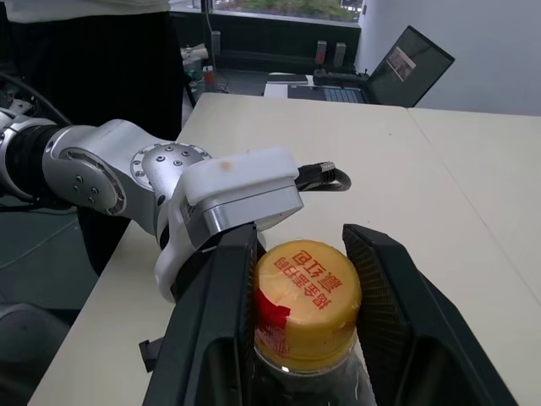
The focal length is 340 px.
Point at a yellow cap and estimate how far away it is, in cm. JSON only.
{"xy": [307, 281], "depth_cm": 8.1}
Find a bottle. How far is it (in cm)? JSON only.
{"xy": [308, 364], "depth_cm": 8.0}
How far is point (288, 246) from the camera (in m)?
0.090
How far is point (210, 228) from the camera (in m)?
0.119
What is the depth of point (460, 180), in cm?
43.9
